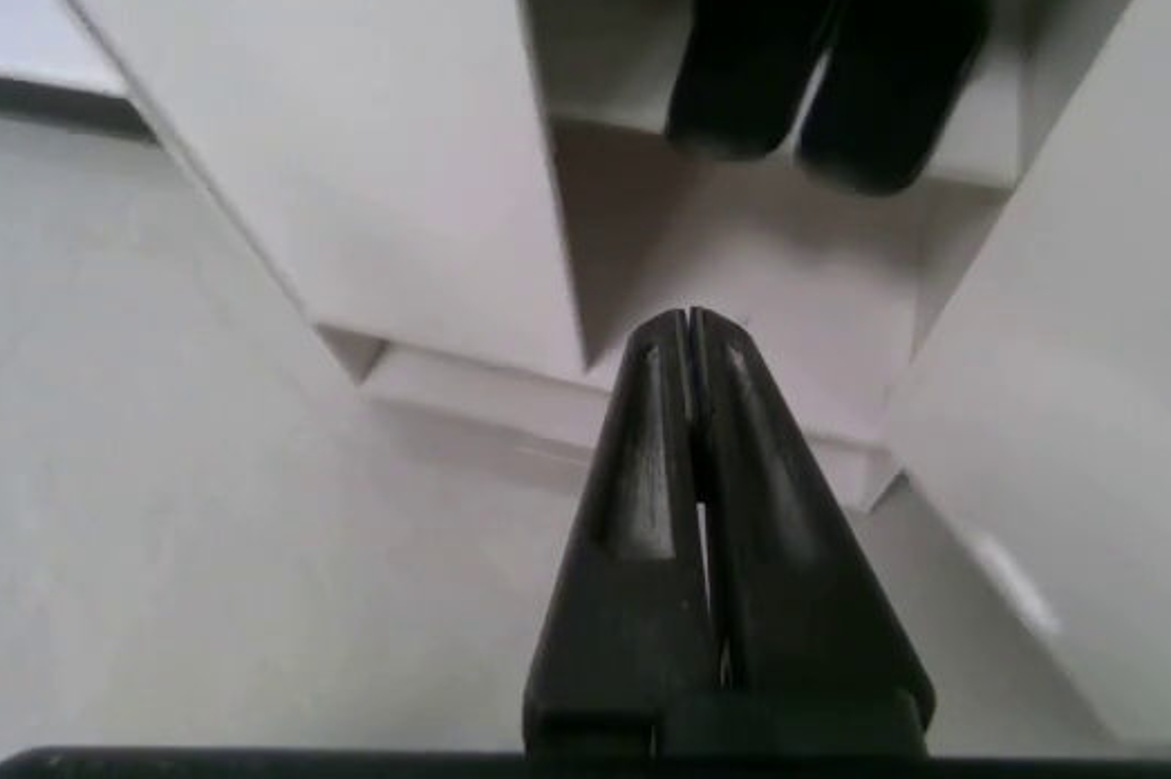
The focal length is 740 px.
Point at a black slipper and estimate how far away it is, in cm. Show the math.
Location: (766, 14)
Opposite edges: (688, 46), (811, 71)
Span in the image = √((811 − 688)² + (71 − 46)²) = 126 px
True span ≈ 8.6 cm
Depth = focal length × true span / span in the image = 740 × 8.6 / 126 = 50.5 cm
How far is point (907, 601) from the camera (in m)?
0.741
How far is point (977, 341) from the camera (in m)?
0.475
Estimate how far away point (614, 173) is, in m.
0.777
